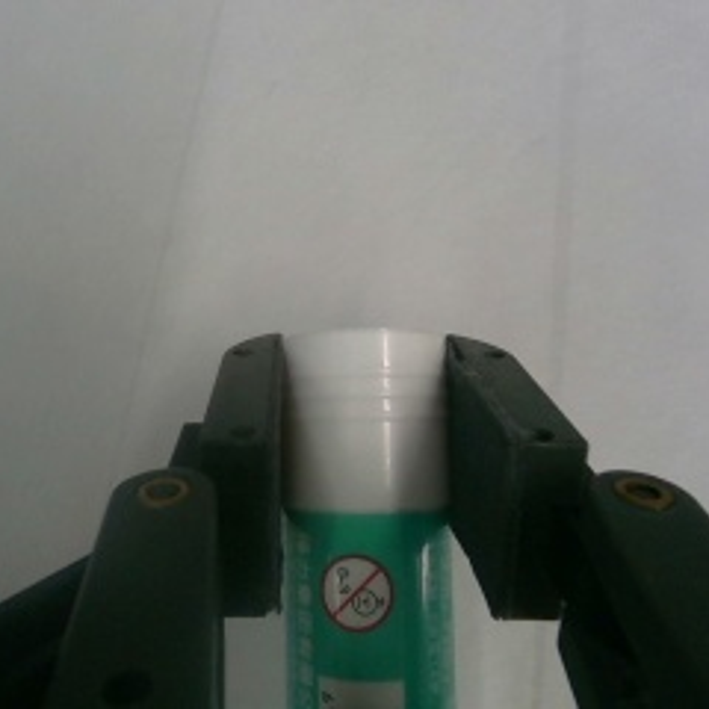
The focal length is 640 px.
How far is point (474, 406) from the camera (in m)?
0.087
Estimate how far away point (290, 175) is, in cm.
15.4
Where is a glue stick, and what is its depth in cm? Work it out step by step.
Pixel: (364, 406)
Opposite edges: (291, 521), (445, 517)
Size in the image = sqrt((445 - 291)^2 + (521 - 517)^2) = 154 px
Actual size ≈ 2.2 cm
Depth = focal length * actual size / size in the image = 640 * 2.2 / 154 = 9.1 cm
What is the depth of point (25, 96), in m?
0.148
